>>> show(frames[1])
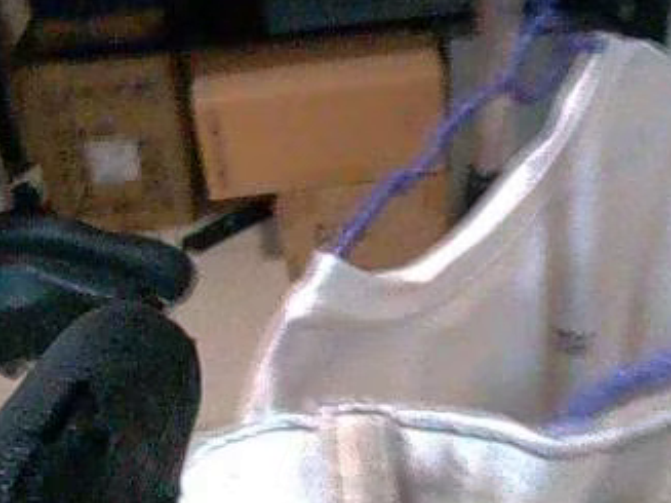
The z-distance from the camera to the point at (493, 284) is 38.5cm.
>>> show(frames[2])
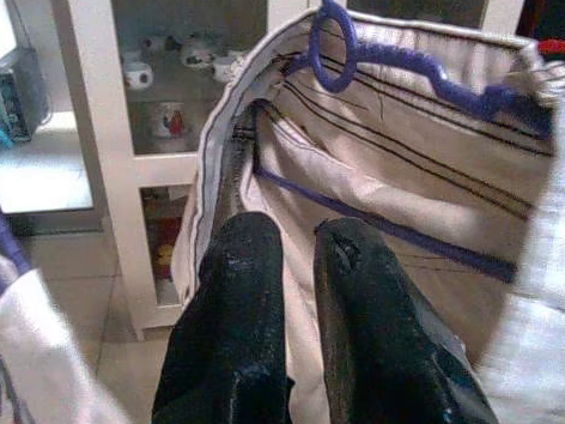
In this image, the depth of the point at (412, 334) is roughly 6.4cm.
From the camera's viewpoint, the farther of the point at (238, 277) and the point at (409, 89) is the point at (409, 89).
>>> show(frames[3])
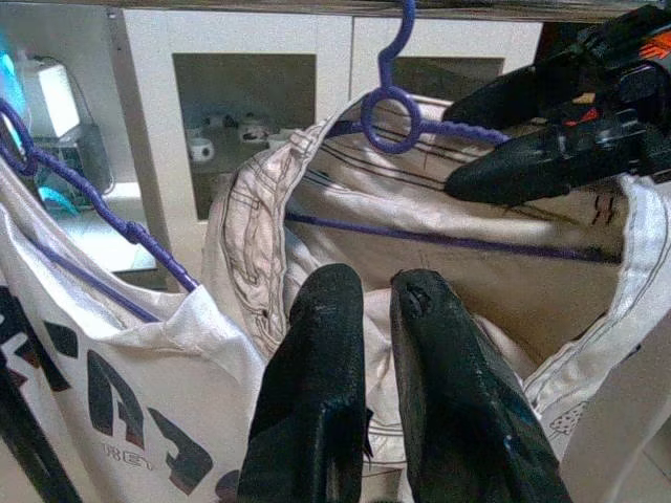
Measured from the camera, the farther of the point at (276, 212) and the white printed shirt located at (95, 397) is the white printed shirt located at (95, 397).
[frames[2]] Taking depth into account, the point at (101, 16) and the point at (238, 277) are 75.0cm apart.
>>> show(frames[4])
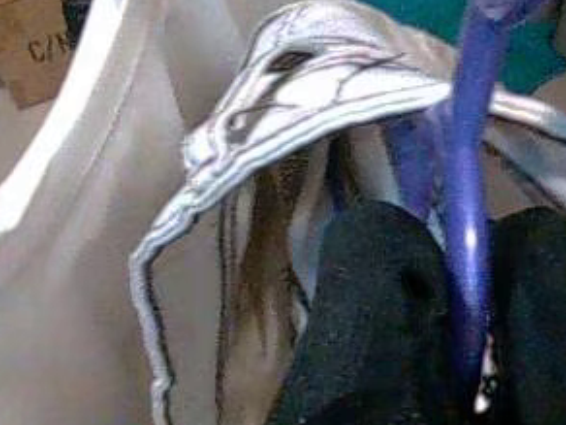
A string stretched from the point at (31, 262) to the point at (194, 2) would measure 10.9cm.
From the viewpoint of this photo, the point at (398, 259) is 7.6cm away.
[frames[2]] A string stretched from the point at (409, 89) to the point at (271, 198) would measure 13.0cm.
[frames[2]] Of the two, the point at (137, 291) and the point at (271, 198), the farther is the point at (137, 291).
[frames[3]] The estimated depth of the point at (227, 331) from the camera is 20.8cm.
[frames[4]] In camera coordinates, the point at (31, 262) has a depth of 22.4cm.
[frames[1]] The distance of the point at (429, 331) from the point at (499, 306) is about 4.7cm.
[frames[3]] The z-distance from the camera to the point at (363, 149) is 27.7cm.
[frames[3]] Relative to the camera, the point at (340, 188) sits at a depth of 28.9cm.
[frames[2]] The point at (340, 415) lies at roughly 7.4cm from the camera.
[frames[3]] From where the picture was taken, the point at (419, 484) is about 7.0cm away.
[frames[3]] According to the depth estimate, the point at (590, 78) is 19.4cm from the camera.
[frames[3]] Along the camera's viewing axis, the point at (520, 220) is 25.4cm out.
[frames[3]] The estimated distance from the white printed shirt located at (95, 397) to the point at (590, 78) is 36.3cm.
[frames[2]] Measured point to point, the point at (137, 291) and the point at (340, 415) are 98.6cm apart.
